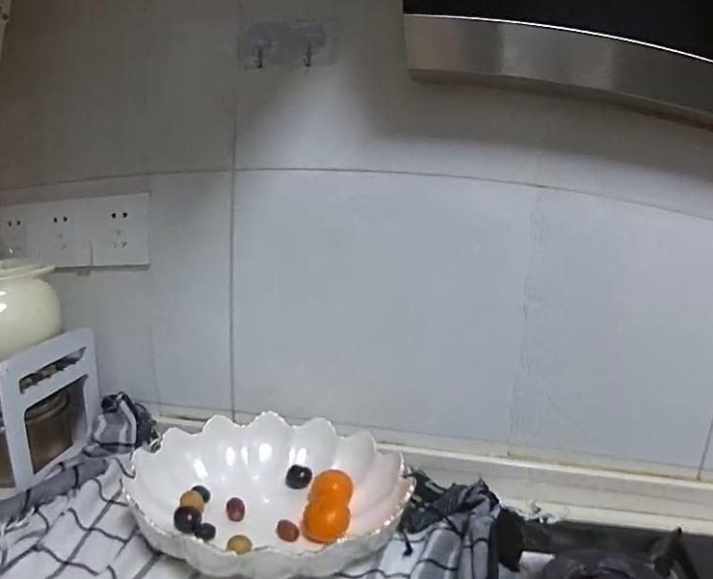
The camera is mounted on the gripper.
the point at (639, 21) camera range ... 18 inches
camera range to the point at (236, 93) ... 26 inches
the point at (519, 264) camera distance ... 25 inches
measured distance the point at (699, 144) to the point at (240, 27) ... 20 inches
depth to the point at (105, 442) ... 26 inches
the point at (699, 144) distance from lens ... 22 inches
